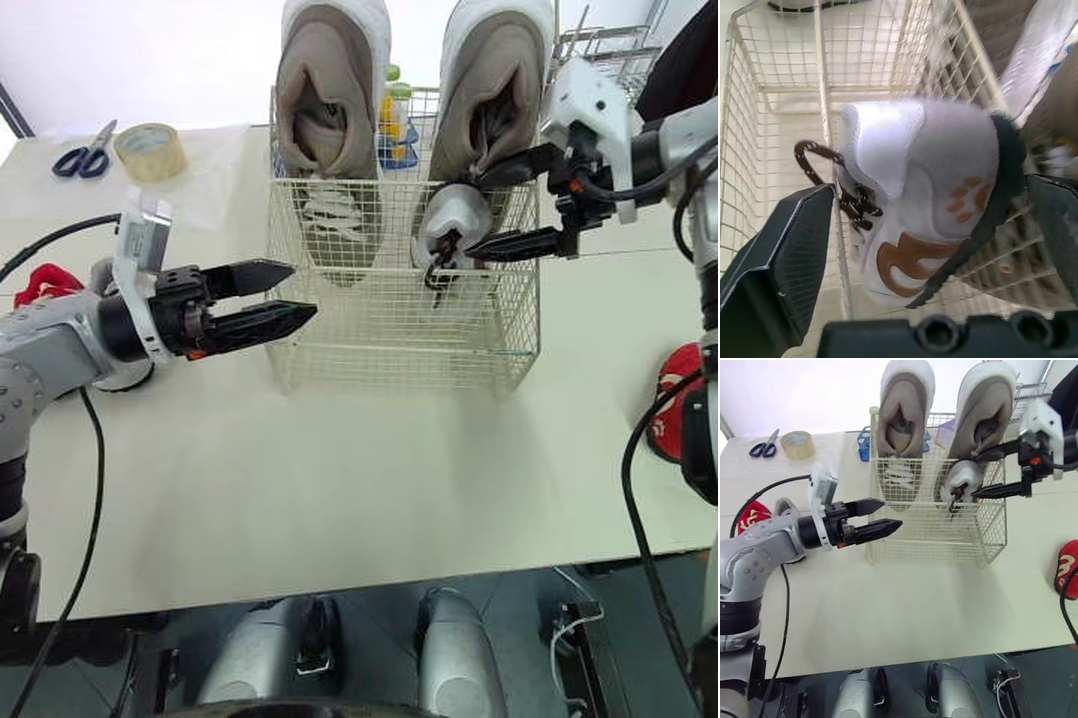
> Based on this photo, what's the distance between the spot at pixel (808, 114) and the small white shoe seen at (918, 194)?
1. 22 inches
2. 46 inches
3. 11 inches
3. 11 inches
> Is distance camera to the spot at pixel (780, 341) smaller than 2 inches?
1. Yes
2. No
2. No
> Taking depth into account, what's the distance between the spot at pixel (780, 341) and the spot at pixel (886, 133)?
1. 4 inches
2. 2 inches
2. 2 inches
